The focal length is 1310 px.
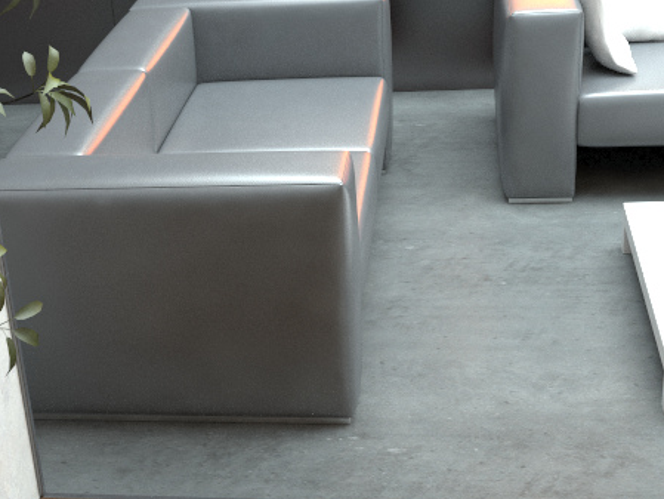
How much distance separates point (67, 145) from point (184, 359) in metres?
0.64

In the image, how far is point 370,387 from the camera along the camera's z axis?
3482 mm

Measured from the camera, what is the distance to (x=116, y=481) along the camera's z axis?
10.2 feet

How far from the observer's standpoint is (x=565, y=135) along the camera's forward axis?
4.44 meters

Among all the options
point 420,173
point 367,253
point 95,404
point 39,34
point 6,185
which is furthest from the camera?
point 39,34

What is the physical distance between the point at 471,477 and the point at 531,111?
168 centimetres

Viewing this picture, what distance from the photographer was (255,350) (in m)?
3.21

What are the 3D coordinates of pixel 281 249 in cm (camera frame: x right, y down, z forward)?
(-12, 0, 309)

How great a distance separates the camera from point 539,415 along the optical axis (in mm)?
3324

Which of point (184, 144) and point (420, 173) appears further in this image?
point (420, 173)

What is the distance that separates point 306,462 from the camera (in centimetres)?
316

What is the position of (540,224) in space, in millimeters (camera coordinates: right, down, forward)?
(678, -80, 4404)

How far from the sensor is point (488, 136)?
205 inches

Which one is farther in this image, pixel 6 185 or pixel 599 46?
pixel 599 46

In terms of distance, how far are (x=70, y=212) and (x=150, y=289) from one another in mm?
268

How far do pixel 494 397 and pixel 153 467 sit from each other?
2.95ft

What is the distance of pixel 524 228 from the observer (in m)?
4.38

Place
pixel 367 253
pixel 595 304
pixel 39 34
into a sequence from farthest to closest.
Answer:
pixel 39 34 → pixel 595 304 → pixel 367 253

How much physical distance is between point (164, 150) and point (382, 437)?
52.9 inches

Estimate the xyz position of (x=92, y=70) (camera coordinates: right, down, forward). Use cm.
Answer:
(-74, -55, 402)

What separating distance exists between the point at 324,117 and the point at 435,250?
560 millimetres

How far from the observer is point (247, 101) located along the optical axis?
14.7 feet

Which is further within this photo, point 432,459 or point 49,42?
point 49,42
